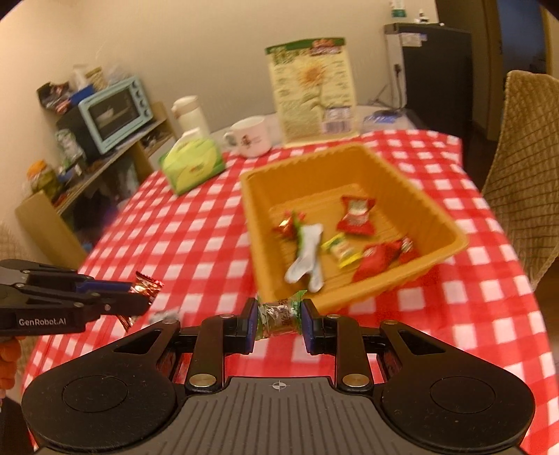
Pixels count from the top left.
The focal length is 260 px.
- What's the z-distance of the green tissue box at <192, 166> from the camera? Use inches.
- ~21.2 inches
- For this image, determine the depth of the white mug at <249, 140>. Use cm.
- ~57.2 centimeters
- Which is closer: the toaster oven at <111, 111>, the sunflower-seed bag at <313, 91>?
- The sunflower-seed bag
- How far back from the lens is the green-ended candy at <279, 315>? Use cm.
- ~13.0 centimeters
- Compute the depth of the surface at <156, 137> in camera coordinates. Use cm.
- ~126.7 centimeters
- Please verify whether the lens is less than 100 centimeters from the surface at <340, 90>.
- Yes
